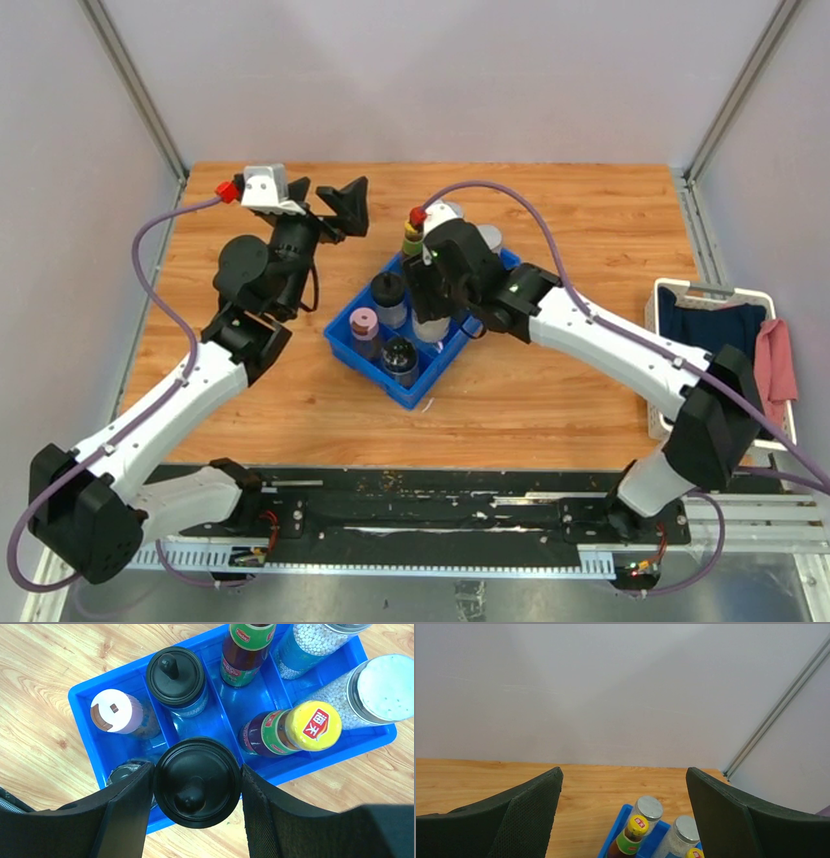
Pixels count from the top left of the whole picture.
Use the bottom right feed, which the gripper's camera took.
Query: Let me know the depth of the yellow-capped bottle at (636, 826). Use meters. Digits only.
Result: 0.328
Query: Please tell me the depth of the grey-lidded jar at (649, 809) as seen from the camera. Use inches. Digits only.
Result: 16.5
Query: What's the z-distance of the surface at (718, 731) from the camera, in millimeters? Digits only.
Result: 771
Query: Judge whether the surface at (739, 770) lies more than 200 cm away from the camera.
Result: no
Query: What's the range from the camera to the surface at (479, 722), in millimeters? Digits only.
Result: 514
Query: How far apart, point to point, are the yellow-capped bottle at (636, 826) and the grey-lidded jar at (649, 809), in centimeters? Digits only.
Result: 9.6
